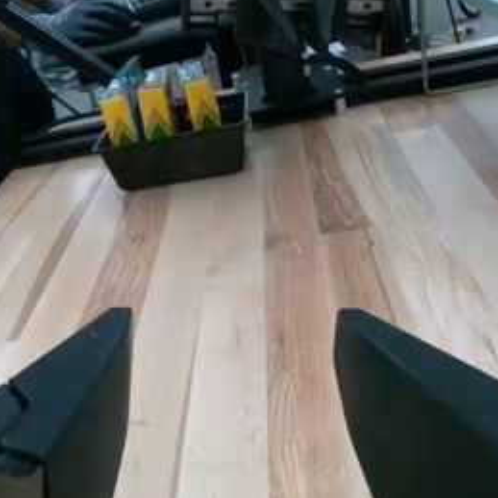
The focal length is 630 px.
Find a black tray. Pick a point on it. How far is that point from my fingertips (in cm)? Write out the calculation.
Where the fingertips would meet: at (236, 331), depth ≈ 10.9 cm
Black tray: at (185, 156), depth ≈ 61.7 cm
Ahead = object depth − fingertip depth = 61.7 − 10.9 = 50.8 cm
Right of the fingertips ≈ -0.1 cm
Down from the fingertips ≈ -8.6 cm
Distance = √(ahead² + right² + down²) = √(50.8² + (-0.1)² + (-8.6)²) = 51.5 cm
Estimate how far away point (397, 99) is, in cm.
70.9
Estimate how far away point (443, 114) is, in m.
0.636
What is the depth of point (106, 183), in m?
0.678
